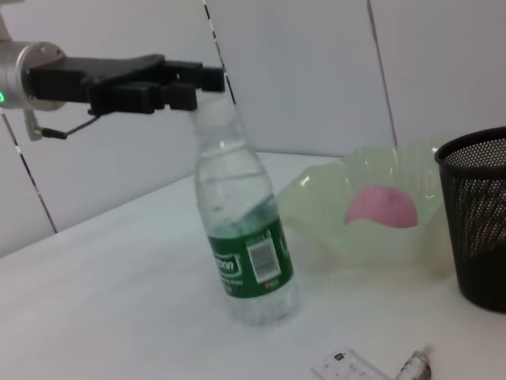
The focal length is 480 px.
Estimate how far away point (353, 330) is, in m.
0.346
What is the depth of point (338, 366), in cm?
29.6
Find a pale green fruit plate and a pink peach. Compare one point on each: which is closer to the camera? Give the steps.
Pale green fruit plate: at (316, 199), depth ≈ 51.6 cm
Pink peach: at (381, 207), depth ≈ 43.3 cm
Comparison: 43.3 < 51.6
Closer: pink peach
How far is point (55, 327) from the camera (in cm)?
48.6
